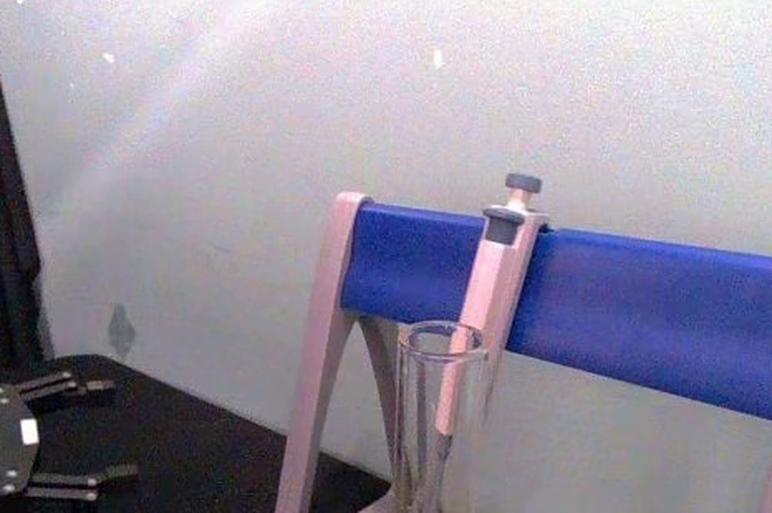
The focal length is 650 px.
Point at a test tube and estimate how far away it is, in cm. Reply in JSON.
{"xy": [441, 374], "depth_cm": 11.2}
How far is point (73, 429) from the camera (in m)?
0.687
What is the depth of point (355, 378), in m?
0.611
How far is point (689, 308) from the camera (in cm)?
29.3
